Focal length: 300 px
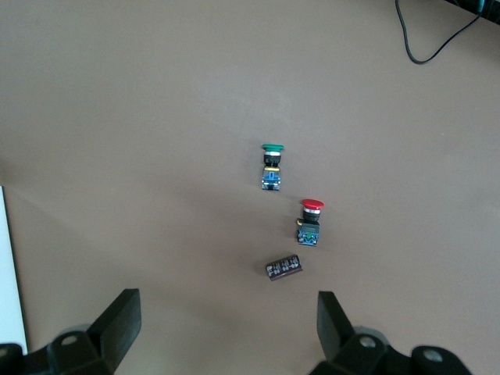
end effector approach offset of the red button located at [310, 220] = 14.4 inches.
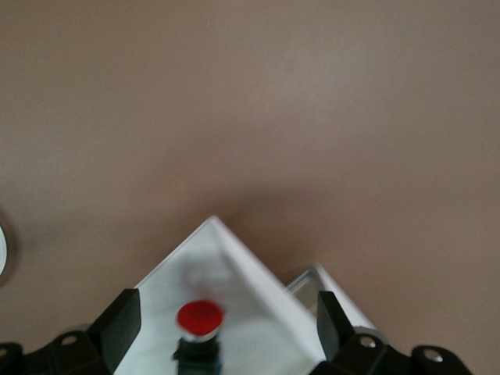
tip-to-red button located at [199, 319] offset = Left: 1.3 inches, down: 2.3 inches, forward: 3.2 inches.
